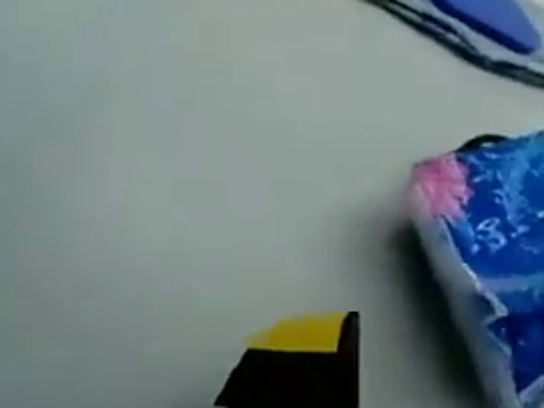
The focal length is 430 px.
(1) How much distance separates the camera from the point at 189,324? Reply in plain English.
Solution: That's 139 mm.
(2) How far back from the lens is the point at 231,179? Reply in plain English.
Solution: Depth: 165 mm.
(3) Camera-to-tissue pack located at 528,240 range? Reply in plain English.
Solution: 145 mm.
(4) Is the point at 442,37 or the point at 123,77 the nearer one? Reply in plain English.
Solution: The point at 123,77 is closest.
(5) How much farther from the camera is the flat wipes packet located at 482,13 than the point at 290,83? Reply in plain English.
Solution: It's 61 mm farther away.
